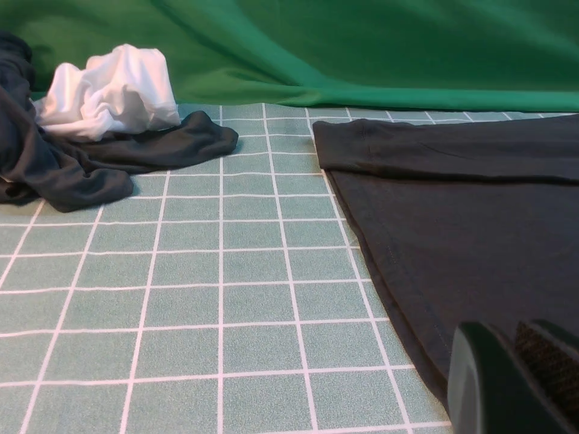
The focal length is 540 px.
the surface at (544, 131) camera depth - 0.581 m
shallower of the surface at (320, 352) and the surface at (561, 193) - the surface at (320, 352)
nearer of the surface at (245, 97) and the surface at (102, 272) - the surface at (102, 272)
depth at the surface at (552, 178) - 0.502 m
